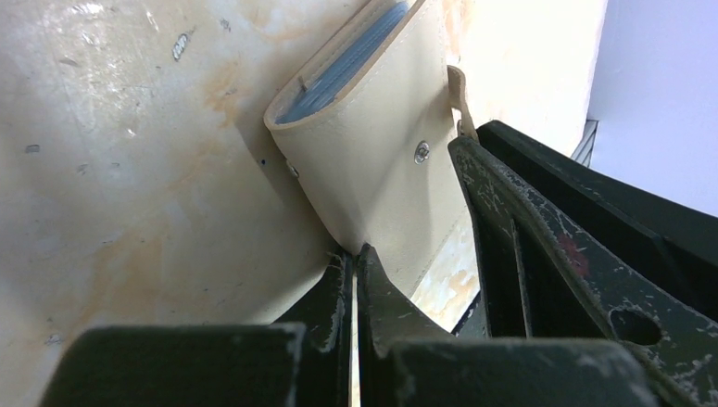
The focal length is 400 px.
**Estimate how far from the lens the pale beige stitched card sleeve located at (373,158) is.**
Looks like 122 mm.

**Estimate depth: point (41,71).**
68 mm.

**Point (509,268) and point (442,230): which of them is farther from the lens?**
It's point (442,230).

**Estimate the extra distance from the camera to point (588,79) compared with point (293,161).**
Point (588,79) is 371 mm farther back.

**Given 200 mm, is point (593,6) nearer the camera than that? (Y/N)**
N

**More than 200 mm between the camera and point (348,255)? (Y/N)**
N

